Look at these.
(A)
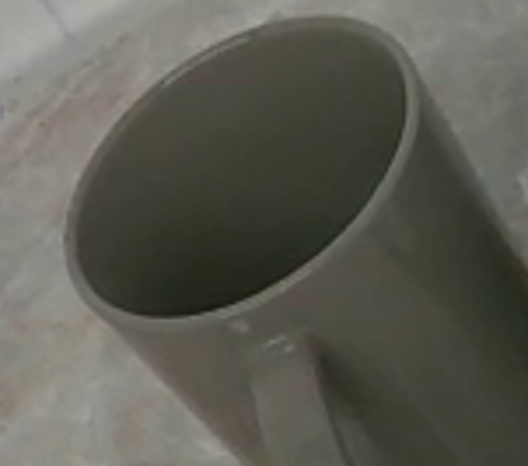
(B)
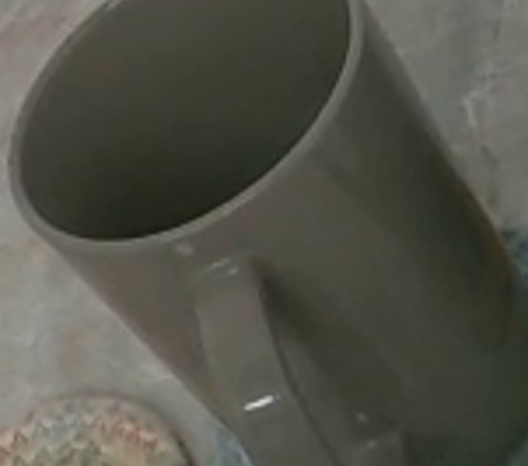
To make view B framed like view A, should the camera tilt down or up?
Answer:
up
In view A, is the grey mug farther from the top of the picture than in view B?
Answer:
yes
